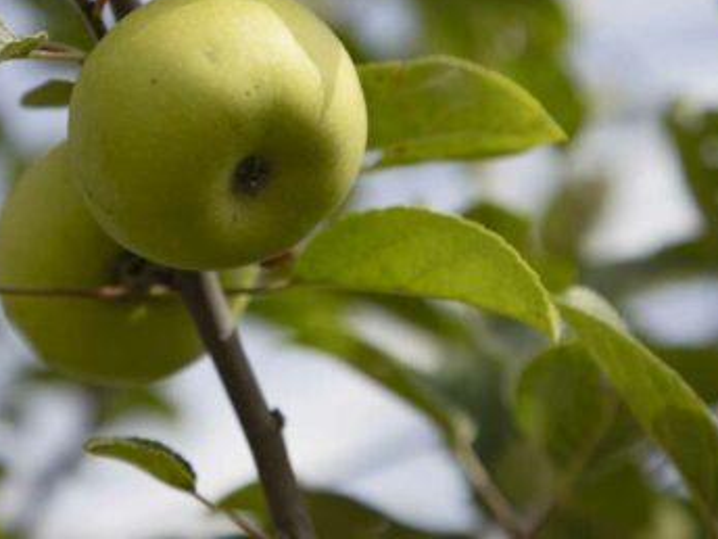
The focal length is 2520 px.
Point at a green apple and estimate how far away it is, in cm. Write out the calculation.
Location: (216, 126)
Edge pixels: (84, 195), (349, 57)
Apparent size = √((349 - 84)² + (195 - 57)²) = 299 px
Actual size ≈ 7.2 cm
Distance = focal length × actual size / apparent size = 2520 × 7.2 / 299 = 60.7 cm
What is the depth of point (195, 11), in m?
0.61
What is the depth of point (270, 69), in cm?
60.7
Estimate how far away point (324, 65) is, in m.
0.62
